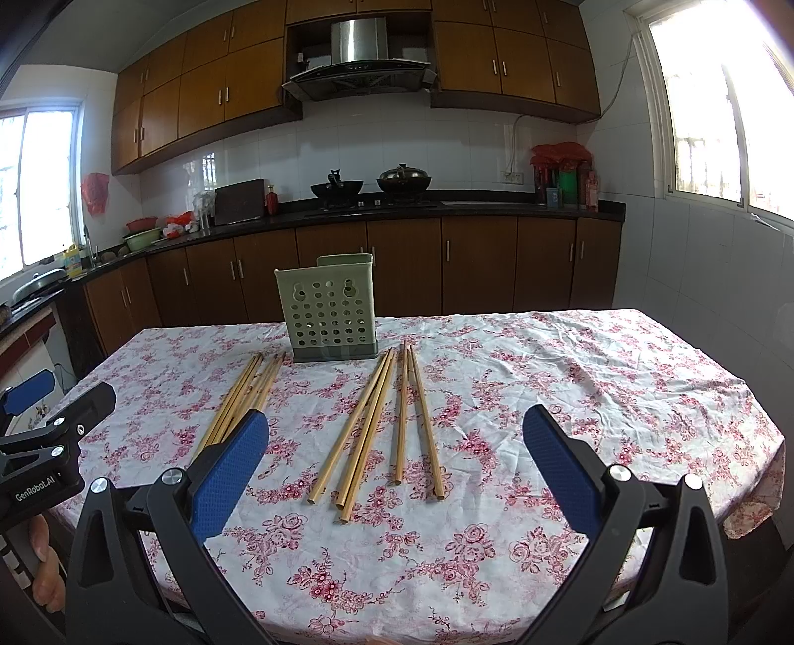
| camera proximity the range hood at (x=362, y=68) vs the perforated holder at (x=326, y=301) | perforated holder |
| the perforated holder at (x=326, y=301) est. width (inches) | 5.0 |
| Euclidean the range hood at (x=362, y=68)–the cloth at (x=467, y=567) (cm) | 190.8 |
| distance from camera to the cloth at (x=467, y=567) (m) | 0.163 |
